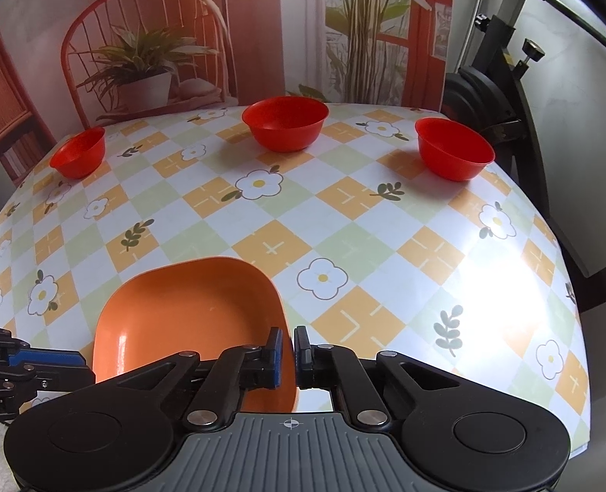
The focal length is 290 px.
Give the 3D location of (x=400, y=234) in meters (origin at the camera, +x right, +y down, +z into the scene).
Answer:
(0.103, -0.013, 0.293)

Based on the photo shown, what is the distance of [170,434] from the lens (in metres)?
0.044

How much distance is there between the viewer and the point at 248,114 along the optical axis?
0.376 meters

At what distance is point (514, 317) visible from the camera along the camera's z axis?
0.751ft

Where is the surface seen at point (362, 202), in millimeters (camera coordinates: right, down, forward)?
(67, -49, 322)

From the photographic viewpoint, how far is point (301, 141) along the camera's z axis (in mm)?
363

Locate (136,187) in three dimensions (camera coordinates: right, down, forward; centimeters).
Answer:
(-23.2, -8.5, 35.2)

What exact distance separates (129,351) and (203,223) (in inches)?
6.64

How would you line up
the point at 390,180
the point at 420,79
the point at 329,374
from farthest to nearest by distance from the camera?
the point at 420,79 > the point at 390,180 > the point at 329,374

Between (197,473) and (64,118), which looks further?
(64,118)

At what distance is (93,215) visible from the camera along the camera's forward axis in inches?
12.63

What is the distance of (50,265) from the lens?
26.7 cm

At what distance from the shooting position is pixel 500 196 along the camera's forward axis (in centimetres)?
34.4

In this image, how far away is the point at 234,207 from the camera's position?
31.9cm

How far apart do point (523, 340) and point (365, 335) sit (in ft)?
0.559

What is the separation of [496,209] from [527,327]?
16.9cm

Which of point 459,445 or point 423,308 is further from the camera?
point 423,308

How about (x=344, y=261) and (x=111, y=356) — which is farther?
(x=344, y=261)

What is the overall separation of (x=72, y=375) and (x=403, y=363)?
0.183m

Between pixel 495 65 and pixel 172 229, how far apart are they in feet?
2.570

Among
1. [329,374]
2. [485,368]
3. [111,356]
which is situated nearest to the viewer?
[329,374]

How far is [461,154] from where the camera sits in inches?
14.60

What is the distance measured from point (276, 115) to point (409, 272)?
0.303 metres
